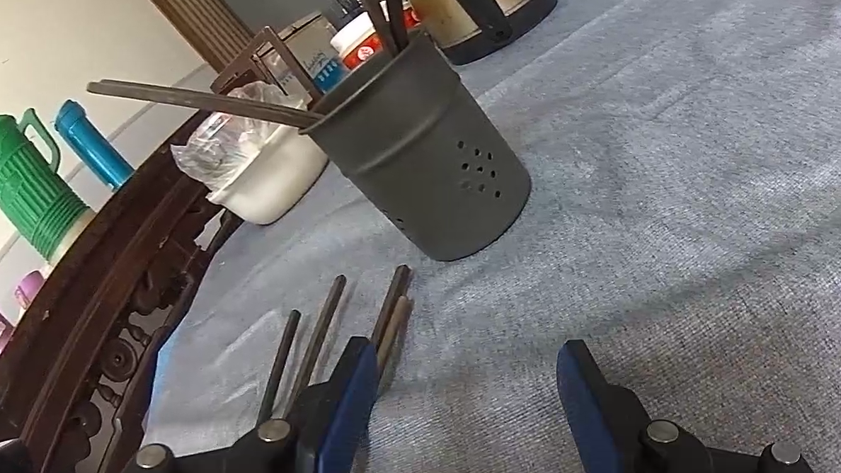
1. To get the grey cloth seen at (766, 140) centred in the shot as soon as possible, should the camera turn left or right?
right
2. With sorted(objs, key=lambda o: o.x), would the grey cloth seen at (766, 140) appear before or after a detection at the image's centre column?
after
